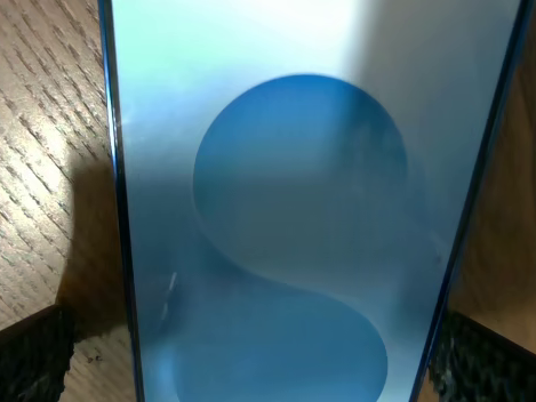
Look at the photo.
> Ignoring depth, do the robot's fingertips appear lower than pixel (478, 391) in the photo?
No.
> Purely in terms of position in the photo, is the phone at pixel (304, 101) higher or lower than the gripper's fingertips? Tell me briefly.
The phone at pixel (304, 101) is higher in the photo.
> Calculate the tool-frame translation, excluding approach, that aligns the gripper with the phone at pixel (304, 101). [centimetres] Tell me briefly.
That's 1.1 cm to the right and 5.6 cm up.
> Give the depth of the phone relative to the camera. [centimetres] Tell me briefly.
Roughly 7.6 cm.
